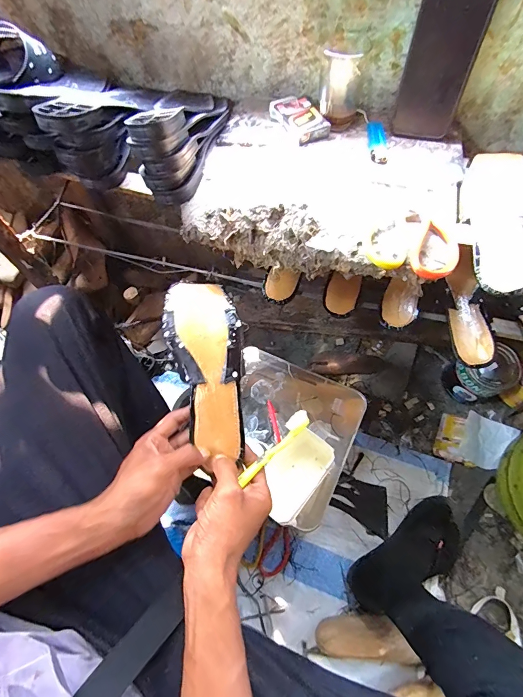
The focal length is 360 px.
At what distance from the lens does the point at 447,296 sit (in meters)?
0.590

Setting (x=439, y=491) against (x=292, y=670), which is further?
(x=439, y=491)

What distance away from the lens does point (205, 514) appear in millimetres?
339

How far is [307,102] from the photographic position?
0.529m

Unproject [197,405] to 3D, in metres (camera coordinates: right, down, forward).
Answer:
(-0.075, 0.066, 0.419)

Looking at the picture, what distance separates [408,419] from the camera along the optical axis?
2.662 ft

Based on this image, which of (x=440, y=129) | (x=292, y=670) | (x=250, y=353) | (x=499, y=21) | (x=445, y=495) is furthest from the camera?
(x=445, y=495)

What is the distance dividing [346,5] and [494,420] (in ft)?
2.621

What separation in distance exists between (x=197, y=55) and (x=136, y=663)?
75.2cm

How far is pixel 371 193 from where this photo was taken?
46.4 centimetres

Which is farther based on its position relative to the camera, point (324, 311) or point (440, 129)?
point (324, 311)

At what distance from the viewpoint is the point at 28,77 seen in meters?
0.490

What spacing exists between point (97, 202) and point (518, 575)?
1143 mm

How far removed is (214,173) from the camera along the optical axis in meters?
0.498

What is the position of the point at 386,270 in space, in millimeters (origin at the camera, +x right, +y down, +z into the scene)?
(142, -88, 409)

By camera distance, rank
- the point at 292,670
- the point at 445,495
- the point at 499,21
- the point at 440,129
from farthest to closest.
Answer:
the point at 445,495
the point at 440,129
the point at 499,21
the point at 292,670

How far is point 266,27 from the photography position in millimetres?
485

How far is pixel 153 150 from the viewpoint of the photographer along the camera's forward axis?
0.425 metres

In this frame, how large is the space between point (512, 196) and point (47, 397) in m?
0.616

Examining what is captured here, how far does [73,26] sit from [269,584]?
101.1 cm

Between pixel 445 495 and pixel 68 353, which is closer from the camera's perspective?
pixel 68 353

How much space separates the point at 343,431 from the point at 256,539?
13.91 inches

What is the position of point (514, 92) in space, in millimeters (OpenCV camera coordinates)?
(335, -340, 478)
